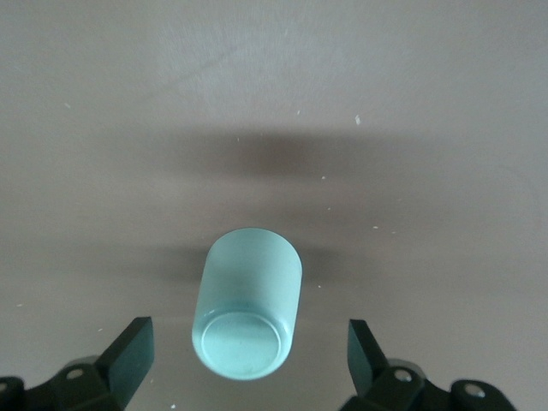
[INFO] the mint cup distance from lens: 18.0 cm
[INFO] the mint cup width: 5.9 cm
[INFO] the mint cup length: 9.9 cm
